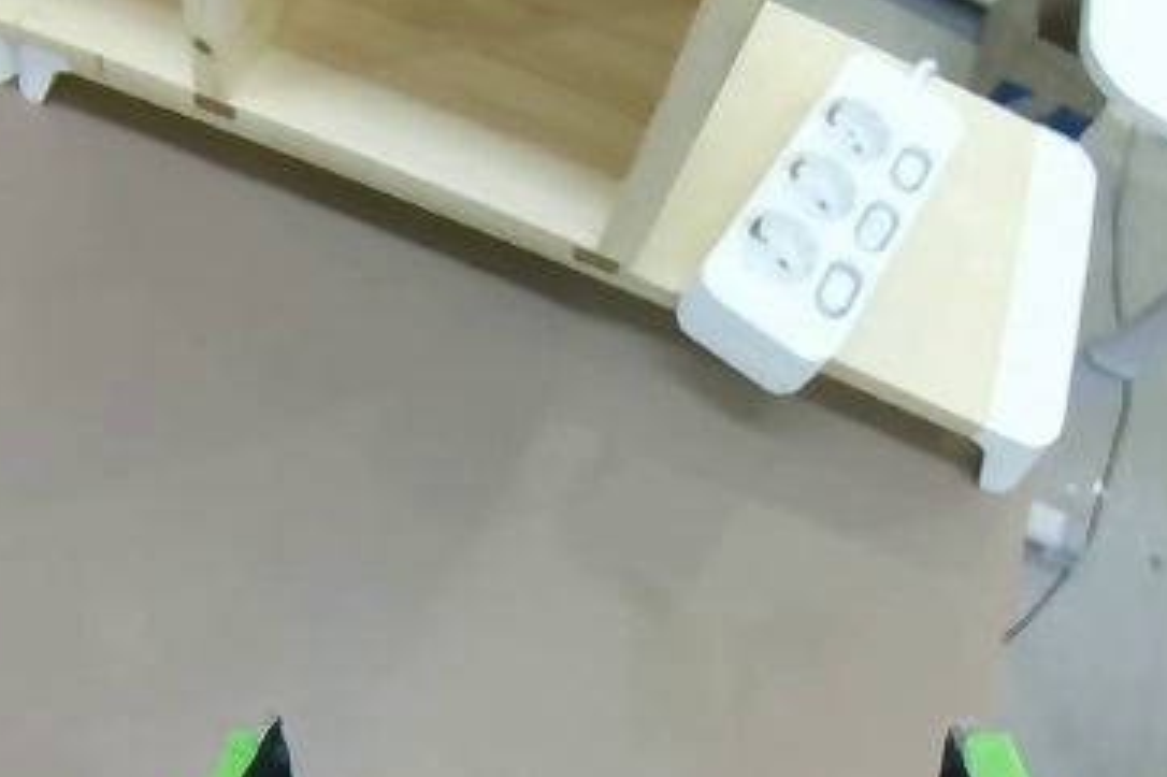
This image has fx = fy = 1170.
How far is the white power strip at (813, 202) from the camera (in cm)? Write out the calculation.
True span: about 6.9 cm
Endpoints: (767, 172), (893, 256)
Span in the image = sqrt((893 - 767)^2 + (256 - 172)^2) = 151 px
Depth = focal length * true span / span in the image = 1170 * 6.9 / 151 = 53.5 cm
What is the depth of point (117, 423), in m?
0.516
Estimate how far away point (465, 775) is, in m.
0.493
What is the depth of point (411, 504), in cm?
53.0
